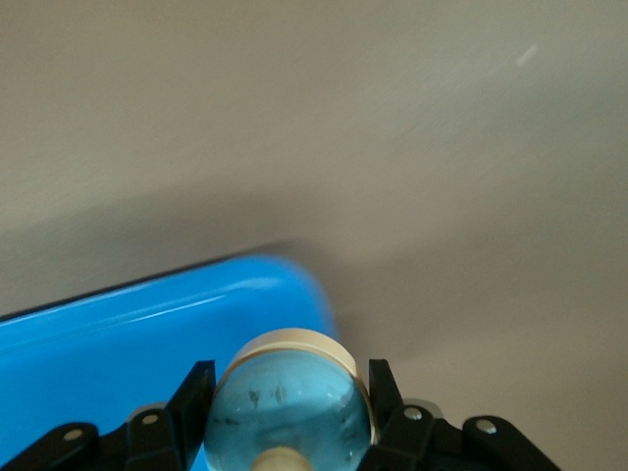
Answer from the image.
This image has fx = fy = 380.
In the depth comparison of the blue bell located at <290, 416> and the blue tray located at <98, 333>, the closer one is the blue bell.
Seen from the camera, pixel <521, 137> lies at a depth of 22.0cm.
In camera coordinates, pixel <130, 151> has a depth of 21.0cm.
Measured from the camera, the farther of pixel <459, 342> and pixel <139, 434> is pixel <459, 342>.
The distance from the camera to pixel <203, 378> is 13.8cm.
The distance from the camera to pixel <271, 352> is 13.6cm.
